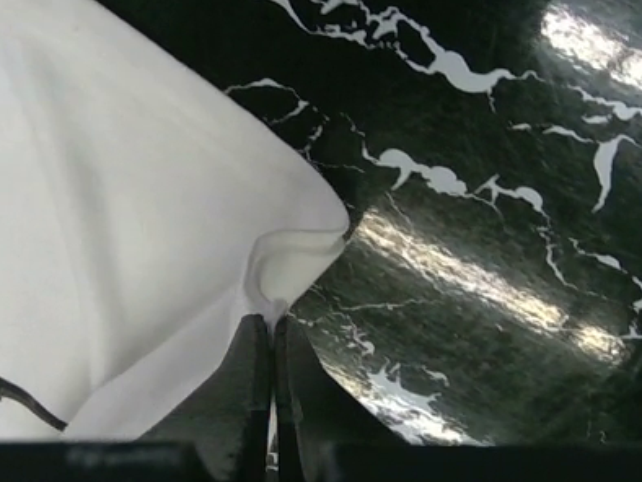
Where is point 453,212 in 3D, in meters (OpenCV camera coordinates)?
(0.042, -0.009, 0.209)

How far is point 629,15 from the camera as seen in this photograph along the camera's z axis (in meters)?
0.17

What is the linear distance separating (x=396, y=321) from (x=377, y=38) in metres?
0.10

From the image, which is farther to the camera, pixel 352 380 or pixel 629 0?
pixel 352 380

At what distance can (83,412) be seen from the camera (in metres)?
0.29

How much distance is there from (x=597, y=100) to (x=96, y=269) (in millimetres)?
187

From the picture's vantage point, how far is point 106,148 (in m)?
0.23

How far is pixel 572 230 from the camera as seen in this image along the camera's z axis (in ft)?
0.67

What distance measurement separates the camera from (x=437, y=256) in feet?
0.71

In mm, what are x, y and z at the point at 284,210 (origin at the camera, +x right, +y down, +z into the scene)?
(-13, -10, 222)

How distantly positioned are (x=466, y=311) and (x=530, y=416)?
0.05 m

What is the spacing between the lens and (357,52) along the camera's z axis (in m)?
0.19

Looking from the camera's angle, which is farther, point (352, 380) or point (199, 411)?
point (352, 380)

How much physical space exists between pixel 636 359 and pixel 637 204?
0.06 m

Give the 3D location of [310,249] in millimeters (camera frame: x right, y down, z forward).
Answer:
(-4, 3, 228)

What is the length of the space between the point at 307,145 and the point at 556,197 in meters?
0.08

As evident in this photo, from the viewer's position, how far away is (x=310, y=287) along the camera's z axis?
23.6cm

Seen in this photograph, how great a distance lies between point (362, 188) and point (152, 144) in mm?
76

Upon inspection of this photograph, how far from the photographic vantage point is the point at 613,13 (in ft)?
0.57

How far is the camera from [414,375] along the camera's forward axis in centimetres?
24.2

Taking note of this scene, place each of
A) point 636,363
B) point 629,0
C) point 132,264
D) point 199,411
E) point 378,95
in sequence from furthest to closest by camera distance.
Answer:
1. point 132,264
2. point 636,363
3. point 378,95
4. point 629,0
5. point 199,411

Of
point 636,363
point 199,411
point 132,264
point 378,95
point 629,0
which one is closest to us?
point 199,411

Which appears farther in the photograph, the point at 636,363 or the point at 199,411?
the point at 636,363
